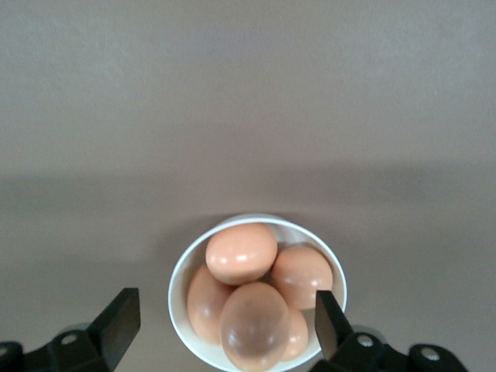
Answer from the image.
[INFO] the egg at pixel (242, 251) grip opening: 48 millimeters.
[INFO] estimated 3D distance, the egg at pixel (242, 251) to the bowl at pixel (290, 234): 45 millimeters.
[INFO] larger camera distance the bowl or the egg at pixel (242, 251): The bowl.
